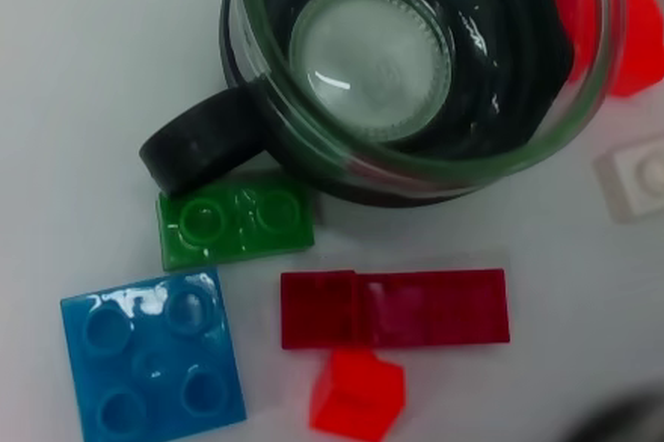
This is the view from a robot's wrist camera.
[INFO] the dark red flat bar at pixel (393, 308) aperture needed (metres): 0.016
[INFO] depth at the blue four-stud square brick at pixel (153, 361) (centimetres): 18.4
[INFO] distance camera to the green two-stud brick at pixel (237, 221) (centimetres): 19.4
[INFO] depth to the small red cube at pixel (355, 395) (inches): 7.3
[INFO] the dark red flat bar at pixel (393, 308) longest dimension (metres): 0.049
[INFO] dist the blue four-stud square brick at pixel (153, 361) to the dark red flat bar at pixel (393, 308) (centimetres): 5.1
